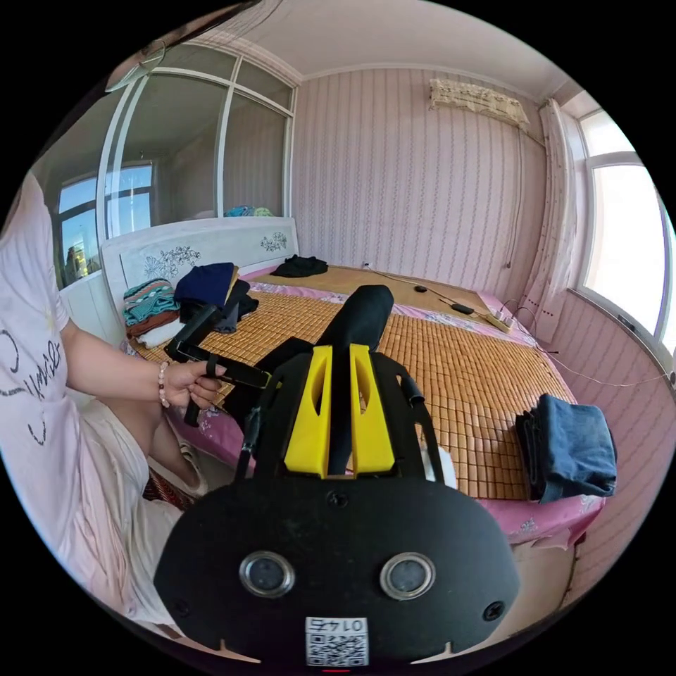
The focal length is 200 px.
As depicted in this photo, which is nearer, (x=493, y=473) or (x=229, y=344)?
(x=493, y=473)

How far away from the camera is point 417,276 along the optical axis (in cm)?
190.9

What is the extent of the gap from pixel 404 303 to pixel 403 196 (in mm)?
1228

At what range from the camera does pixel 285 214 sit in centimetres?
195.5

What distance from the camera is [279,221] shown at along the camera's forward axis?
1.793 m

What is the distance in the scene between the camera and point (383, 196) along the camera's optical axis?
1.605 meters

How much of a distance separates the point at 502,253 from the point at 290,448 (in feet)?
7.641

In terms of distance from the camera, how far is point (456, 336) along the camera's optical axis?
874 millimetres

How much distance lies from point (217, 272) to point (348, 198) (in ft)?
5.329

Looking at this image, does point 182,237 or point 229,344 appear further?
point 182,237

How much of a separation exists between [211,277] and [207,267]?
0.108m

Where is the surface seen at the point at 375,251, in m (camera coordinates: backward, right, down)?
(-1.937, 0.383, -0.988)

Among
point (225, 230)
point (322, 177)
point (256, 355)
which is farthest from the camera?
point (322, 177)

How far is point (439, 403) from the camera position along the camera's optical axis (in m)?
0.515

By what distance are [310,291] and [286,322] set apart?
48.1 centimetres

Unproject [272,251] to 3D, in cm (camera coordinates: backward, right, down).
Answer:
(-179.9, -67.7, -93.3)

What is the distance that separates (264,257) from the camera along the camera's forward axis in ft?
5.654

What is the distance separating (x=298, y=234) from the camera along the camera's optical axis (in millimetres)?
2107

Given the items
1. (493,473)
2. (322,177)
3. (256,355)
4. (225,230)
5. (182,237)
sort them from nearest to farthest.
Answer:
(493,473) → (256,355) → (182,237) → (225,230) → (322,177)

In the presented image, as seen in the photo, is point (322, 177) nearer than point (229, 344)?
No

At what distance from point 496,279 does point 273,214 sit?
2544 mm

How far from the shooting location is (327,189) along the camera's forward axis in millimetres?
1731

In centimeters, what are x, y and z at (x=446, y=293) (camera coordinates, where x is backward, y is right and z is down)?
(-149.7, 90.7, -43.3)
